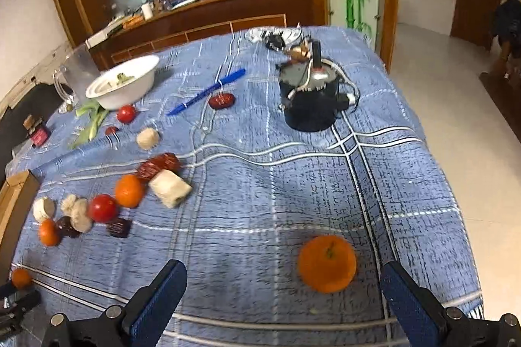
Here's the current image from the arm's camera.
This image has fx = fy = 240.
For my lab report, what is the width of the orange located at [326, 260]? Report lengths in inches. around 1.4 inches
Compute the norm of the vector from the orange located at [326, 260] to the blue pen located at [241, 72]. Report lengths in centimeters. around 30.8 centimeters
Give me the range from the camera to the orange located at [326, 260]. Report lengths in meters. around 0.129 meters
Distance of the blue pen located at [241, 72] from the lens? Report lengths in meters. around 0.321 meters
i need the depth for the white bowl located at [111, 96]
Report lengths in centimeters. around 28.4 centimeters
